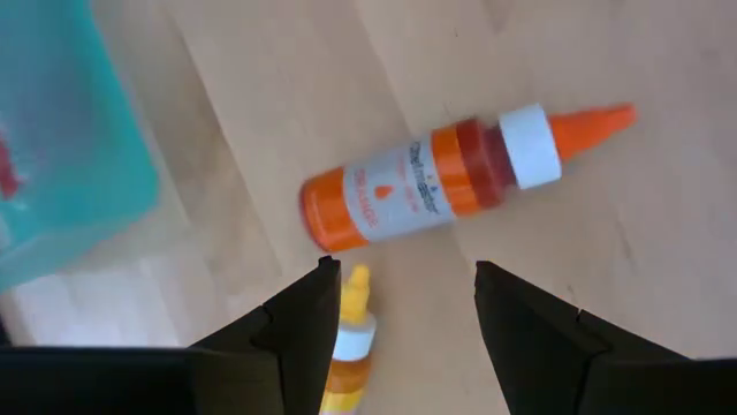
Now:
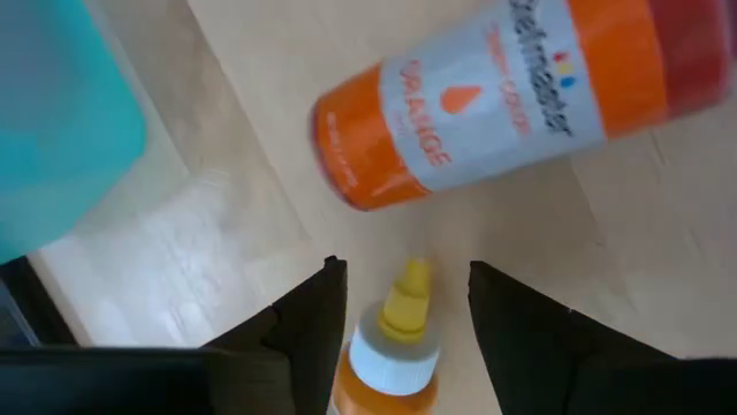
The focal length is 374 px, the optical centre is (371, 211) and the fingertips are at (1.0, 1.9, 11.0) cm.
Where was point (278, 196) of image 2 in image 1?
[261, 243]
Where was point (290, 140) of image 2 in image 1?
[276, 204]
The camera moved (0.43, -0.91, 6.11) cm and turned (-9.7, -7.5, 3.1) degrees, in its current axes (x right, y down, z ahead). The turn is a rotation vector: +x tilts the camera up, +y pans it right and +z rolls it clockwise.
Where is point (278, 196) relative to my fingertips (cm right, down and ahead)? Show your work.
Same point in image 1: (261, 243)
Lens distortion: small
Corrected for the turn = (261, 243) rotated by (9.7, 7.5, -3.1) degrees = (313, 184)
Shift in x = 313 − 278 = 35 px
Pixels from centre = 313 − 371 = -58 px
Depth = (focal length × move right − pixels from centre × move ahead) / shift = (374 × 0.43 − (-58) × 6.11) / 35 = (160.82 − (-354.38)) / 35 = 515.2 / 35 = 14.7 cm
Right of the camera = (x − centre x) × depth / focal length = (278 − 371) × 14.7 / 374 = -3.7 cm
Down from the camera = (y − centre y) × depth / focal length = (196 − 211) × 14.7 / 374 = -0.6 cm
From the fingertips = (right, down, depth) − fingertips = (-3.7, -0.6, 14.7) − (1.0, 1.9, 11.0) = (-4.7, -2.5, 3.7) cm
Would the fingertips close on that exact spot? no
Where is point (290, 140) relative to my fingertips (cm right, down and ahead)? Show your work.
Same point in image 1: (276, 204)
Lens distortion: small
Corrected for the turn = (276, 204) rotated by (9.7, 7.5, -3.1) degrees = (324, 145)
Shift in x = 324 − 290 = 34 px
Pixels from centre = 324 − 371 = -47 px
Depth = (focal length × move right − pixels from centre × move ahead) / shift = (374 × 0.43 − (-47) × 6.11) / 34 = (160.82 − (-287.17)) / 34 = 447.99 / 34 = 13.2 cm
Right of the camera = (x − centre x) × depth / focal length = (290 − 371) × 13.2 / 374 = -2.9 cm
Down from the camera = (y − centre y) × depth / focal length = (140 − 211) × 13.2 / 374 = -2.5 cm
From the fingertips = (right, down, depth) − fingertips = (-2.9, -2.5, 13.2) − (1.0, 1.9, 11.0) = (-3.9, -4.4, 2.2) cm
Would the fingertips close on that exact spot? no
